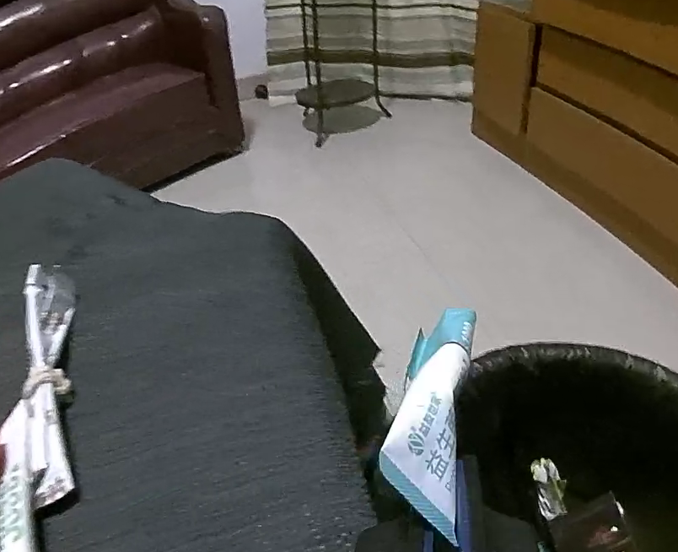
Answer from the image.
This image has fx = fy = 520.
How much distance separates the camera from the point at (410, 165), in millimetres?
1518 mm, roughly.
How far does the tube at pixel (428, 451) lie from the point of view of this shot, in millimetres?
About 97 mm from the camera.
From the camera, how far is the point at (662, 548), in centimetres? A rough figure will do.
25 cm.
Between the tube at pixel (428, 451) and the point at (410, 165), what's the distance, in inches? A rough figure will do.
~58 in
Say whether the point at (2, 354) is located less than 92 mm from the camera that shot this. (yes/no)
No.
